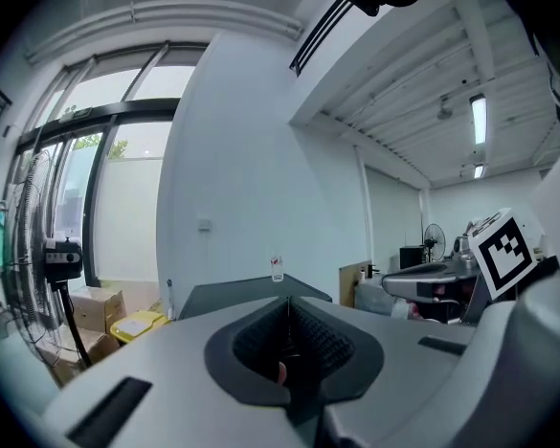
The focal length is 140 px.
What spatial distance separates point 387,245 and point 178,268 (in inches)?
128.14

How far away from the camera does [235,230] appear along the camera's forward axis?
1.23 metres

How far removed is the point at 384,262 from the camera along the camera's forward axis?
235.7 cm

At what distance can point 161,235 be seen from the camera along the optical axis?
3.204 feet

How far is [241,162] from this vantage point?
1299 millimetres

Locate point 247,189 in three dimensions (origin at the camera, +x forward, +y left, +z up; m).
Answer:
(1.302, 0.300, 0.321)

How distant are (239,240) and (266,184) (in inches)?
23.29

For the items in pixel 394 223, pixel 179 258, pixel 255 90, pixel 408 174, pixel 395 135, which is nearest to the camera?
pixel 179 258

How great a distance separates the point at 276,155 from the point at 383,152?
7.506ft

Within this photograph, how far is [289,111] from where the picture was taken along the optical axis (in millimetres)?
1510

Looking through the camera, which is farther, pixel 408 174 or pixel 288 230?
pixel 408 174

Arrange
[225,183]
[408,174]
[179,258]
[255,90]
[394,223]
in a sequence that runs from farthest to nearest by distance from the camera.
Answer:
[408,174]
[394,223]
[255,90]
[225,183]
[179,258]

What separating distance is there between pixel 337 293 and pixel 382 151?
2672mm

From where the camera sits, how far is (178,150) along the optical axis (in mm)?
1076

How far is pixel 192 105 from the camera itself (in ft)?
3.72

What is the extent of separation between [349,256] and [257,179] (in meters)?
1.46

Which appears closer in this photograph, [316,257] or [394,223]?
[316,257]

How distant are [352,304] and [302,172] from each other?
1.81 m

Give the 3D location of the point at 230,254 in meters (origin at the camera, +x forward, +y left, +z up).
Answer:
(1.189, 0.422, -0.255)

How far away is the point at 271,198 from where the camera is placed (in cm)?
138.5

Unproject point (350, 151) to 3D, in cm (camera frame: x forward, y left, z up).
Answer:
(199.8, -110.6, 114.4)

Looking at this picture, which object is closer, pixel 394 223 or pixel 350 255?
pixel 350 255

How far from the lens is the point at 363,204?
1964 millimetres
